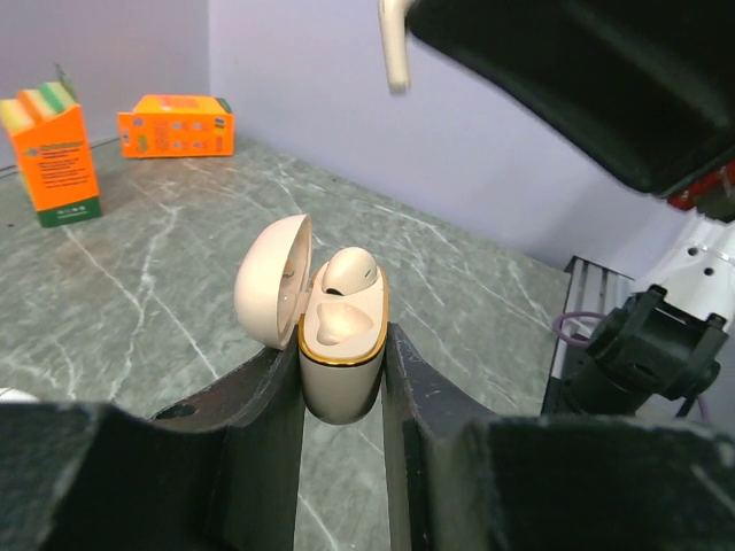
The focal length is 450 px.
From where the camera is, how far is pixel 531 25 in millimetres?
108

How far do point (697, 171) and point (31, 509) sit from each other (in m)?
0.14

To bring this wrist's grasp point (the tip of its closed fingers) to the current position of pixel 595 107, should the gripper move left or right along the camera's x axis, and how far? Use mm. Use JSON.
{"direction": "right", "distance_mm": 66}

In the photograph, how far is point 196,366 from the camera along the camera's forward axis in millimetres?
418

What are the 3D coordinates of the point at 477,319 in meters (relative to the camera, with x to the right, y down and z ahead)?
(0.134, 0.050, 0.543)

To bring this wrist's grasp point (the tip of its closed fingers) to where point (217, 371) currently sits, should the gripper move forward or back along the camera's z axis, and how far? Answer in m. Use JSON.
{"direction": "forward", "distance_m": 0.269}

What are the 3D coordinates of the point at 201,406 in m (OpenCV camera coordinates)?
(-0.029, 0.023, 0.079)

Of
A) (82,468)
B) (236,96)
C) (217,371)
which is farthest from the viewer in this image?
(236,96)

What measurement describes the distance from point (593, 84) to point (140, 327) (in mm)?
440

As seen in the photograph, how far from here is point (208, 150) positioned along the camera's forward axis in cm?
71.2

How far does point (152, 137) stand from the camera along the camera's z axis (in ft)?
2.17

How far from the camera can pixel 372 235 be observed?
63.7cm

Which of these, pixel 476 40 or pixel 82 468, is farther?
pixel 476 40

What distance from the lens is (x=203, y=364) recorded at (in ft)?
1.38

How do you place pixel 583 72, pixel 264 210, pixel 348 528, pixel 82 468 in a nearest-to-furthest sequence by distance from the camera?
pixel 82 468
pixel 583 72
pixel 348 528
pixel 264 210

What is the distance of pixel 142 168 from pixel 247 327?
65.1 centimetres

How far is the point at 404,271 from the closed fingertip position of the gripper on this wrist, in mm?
446

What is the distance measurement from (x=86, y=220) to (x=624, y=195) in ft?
2.31

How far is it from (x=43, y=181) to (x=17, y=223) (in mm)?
71

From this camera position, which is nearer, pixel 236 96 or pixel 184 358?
pixel 184 358

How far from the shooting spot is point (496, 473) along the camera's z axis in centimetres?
3.3

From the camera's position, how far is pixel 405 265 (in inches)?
23.60

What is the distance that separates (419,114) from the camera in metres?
0.68

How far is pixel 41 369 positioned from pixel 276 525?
1.288ft

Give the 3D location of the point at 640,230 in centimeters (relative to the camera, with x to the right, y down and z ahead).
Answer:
(38.7, -6.8, 62.9)

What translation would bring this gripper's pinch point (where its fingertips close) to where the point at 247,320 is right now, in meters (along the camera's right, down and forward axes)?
(-0.022, -0.008, -0.042)

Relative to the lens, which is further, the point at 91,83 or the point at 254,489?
the point at 91,83
